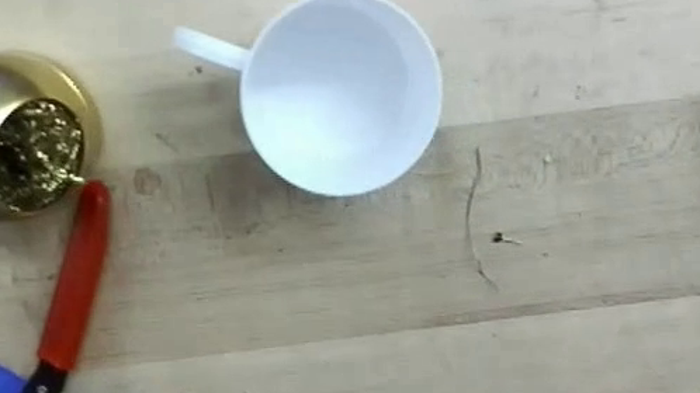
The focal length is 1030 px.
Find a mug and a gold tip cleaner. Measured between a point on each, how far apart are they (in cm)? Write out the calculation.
Mug: pixel (339, 91), depth: about 37.9 cm
Gold tip cleaner: pixel (2, 135), depth: about 39.0 cm
Gap across the image: about 12.8 cm
Depth gap = 39.0 - 37.9 = 1.1 cm
Straight-line distance = sqrt(gap across the image^2 + depth gap^2) = sqrt(12.8^2 + 1.1^2) = 12.8 cm
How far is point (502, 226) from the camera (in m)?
0.469
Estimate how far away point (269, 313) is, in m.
0.477
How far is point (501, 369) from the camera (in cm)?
48.9
